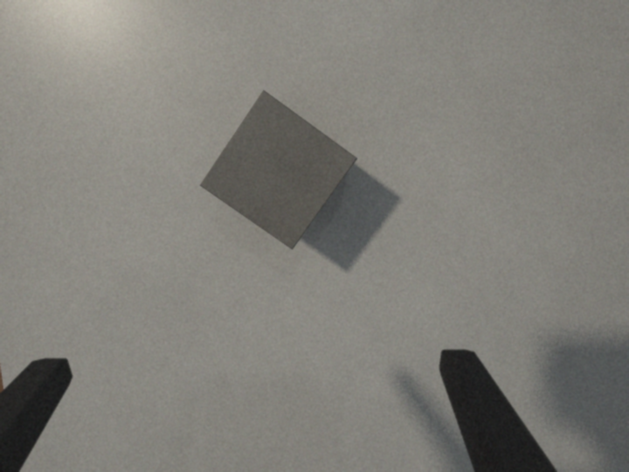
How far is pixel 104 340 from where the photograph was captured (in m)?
0.250

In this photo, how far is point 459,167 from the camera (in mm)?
236

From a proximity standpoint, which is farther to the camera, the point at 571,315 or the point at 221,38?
the point at 571,315

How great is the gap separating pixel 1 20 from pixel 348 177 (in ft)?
0.623

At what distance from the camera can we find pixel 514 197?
0.239m

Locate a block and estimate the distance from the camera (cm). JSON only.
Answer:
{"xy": [278, 170], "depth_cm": 18.9}

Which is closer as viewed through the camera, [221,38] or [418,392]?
[221,38]

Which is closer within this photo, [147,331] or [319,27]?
[319,27]

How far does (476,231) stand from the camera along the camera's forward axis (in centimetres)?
24.2

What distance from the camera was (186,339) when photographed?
25.0cm

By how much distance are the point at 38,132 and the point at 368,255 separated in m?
0.183

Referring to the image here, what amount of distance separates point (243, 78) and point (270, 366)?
15.5 centimetres

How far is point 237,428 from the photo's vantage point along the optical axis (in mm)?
259

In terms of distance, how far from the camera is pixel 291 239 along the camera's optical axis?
7.62 inches

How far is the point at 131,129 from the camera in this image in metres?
0.233

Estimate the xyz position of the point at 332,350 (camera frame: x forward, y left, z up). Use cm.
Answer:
(25.2, -1.0, -6.3)

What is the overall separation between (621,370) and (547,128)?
0.142 meters

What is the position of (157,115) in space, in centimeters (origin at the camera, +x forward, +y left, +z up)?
(23.2, 8.0, 6.2)
